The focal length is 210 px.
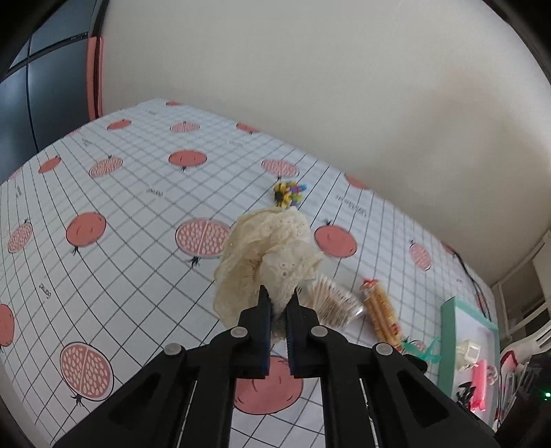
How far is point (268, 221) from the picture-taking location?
0.126 m

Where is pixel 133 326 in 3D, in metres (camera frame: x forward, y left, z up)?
(0.160, 0.137, -0.087)

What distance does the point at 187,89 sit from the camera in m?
0.558

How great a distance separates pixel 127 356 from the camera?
0.139 meters

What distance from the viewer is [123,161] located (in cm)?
30.0

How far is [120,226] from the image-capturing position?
222 mm

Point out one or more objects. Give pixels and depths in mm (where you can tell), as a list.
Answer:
- cream lace cloth (267,255)
- pomegranate-print tablecloth (121,213): 233 mm

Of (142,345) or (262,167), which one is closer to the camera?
(142,345)

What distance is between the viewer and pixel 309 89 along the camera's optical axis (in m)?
0.425

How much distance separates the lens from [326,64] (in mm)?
366

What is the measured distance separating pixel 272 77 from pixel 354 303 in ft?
1.804

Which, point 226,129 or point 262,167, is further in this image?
point 226,129

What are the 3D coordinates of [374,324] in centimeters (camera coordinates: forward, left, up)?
(22.8, -12.5, -11.0)

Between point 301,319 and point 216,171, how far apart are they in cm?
30.8

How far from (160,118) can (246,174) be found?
1.108 ft

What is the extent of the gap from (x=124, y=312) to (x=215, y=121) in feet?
1.576

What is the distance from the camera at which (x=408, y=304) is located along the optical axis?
0.858ft

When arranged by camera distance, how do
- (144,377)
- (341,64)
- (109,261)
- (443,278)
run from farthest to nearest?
(341,64), (443,278), (109,261), (144,377)
